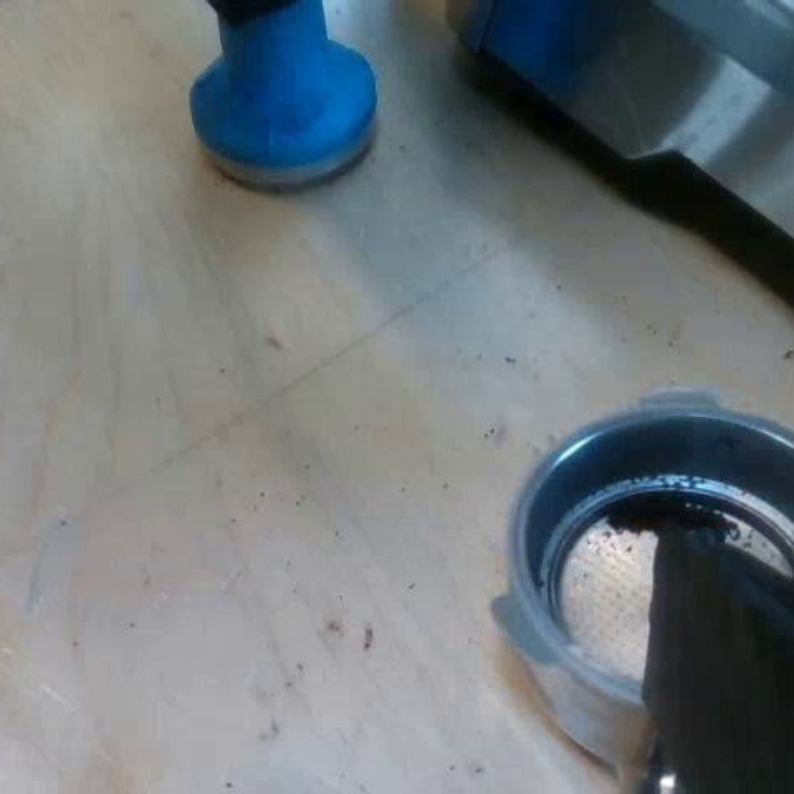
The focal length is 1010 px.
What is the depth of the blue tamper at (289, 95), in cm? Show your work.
Real size ≈ 4.9 cm
Endpoints: (191, 95), (376, 95)
Apparent size = 376 − 191 = 185 px
Distance from the camera = focal length × real size ÷ apparent size = 1010 × 4.9 ÷ 185 = 26.8 cm
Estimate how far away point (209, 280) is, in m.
0.254
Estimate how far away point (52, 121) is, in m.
0.290
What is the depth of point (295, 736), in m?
0.192
